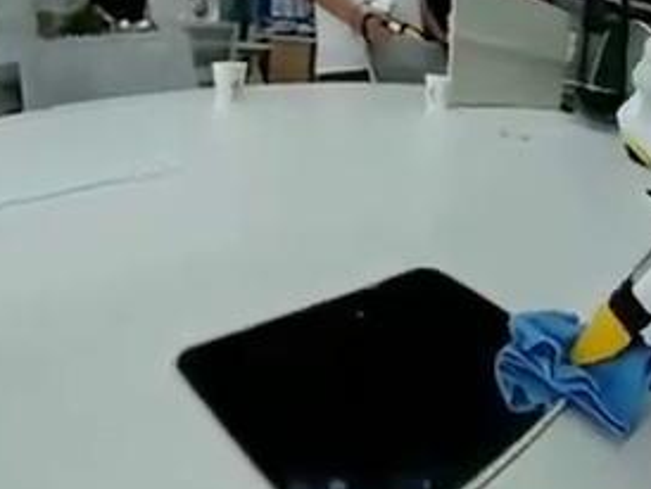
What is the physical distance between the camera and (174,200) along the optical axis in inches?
20.71

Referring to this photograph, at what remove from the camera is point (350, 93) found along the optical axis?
1360 mm

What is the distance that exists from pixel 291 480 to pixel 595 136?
5.201 feet

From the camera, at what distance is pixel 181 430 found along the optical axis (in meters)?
0.237

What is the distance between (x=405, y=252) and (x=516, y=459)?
0.778 feet

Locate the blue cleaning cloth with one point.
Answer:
(573,373)

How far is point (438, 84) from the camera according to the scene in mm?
1285

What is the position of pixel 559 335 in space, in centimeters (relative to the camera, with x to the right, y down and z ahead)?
(15.3, 5.1, 29.5)

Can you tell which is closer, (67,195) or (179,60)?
(67,195)

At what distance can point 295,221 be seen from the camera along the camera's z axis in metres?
0.493

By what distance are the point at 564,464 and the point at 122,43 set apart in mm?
1284

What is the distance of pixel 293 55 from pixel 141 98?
351.1 cm

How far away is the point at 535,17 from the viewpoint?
1456 millimetres

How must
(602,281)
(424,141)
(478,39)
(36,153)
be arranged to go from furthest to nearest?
(478,39)
(424,141)
(36,153)
(602,281)

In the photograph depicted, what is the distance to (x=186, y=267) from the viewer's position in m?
0.394

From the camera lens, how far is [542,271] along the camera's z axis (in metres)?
0.458

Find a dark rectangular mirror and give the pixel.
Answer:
[362,395]

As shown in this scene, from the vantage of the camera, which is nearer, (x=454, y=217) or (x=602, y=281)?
(x=602, y=281)

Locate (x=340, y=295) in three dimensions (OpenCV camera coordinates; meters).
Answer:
(0.012, 0.037, 0.373)
